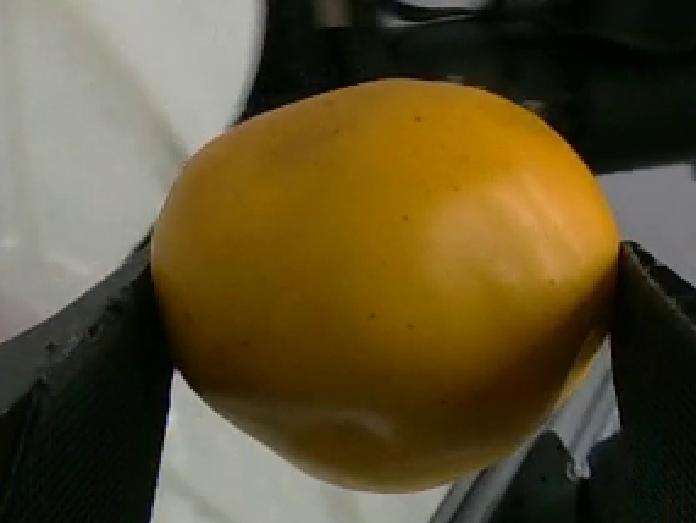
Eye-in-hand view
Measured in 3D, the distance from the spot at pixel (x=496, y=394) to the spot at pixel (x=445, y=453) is 0.010 metres.
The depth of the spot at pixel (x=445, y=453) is 0.123 metres.
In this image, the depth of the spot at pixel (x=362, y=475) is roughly 0.126 metres.
